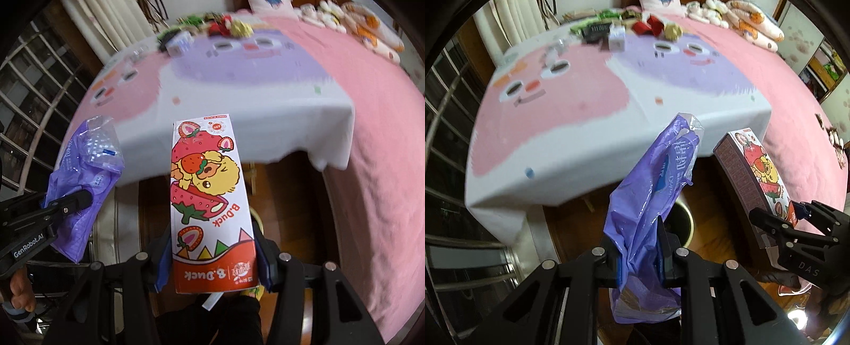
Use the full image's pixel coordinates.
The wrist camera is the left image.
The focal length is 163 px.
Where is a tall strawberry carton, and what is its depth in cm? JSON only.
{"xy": [206, 190], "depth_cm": 10.5}
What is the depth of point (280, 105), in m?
0.19
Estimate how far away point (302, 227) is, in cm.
71.6
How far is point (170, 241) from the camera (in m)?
0.09
